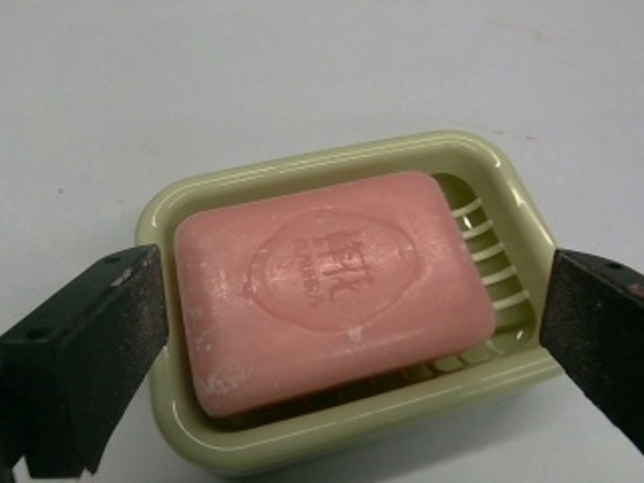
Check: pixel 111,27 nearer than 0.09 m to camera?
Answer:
No.
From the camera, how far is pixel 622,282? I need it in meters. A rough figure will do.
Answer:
0.08 m.
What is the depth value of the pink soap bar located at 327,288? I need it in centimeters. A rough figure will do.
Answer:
11 cm.
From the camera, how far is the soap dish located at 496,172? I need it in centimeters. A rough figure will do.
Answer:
15 cm.
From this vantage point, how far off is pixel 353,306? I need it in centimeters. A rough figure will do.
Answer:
11 cm.
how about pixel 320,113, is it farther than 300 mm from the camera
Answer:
No.
